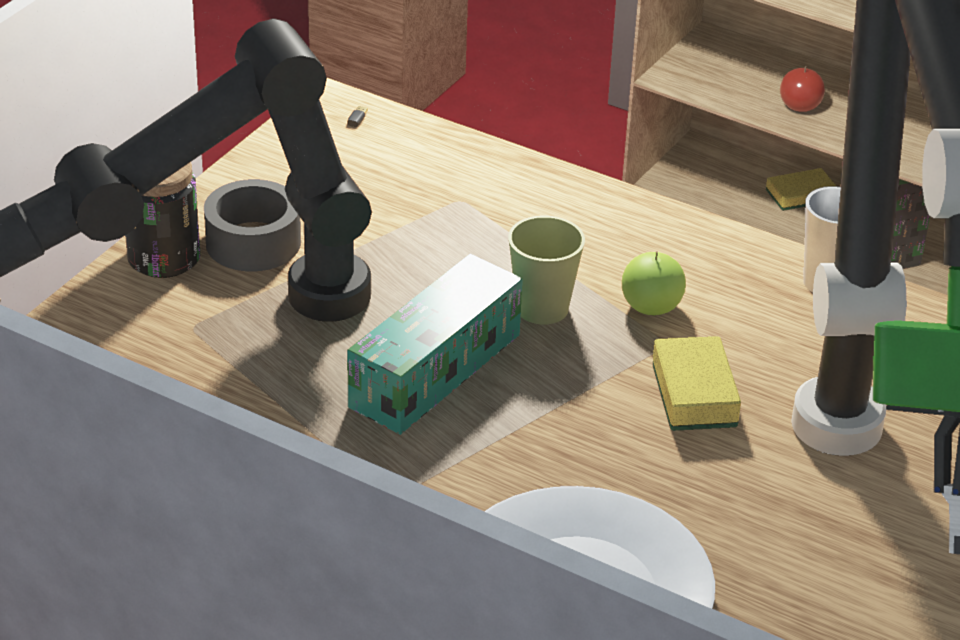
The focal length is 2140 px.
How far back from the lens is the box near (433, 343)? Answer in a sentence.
The distance between the camera and the box near (433, 343) comes out to 2.07 m.
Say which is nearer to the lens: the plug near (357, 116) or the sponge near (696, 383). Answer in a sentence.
Of the plug near (357, 116) and the sponge near (696, 383), the camera is closer to the sponge.
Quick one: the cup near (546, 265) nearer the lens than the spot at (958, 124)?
No.
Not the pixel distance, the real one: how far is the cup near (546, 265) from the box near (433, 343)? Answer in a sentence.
The real-world distance between the cup near (546, 265) and the box near (433, 343) is approximately 0.16 m.
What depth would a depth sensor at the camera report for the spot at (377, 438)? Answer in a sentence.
The spot at (377, 438) sits 2.07 m from the camera.
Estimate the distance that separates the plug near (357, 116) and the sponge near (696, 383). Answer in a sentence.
The straight-line distance between the plug near (357, 116) and the sponge near (696, 383) is 0.61 m.
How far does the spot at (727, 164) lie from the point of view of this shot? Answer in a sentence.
The depth of the spot at (727, 164) is 3.70 m.
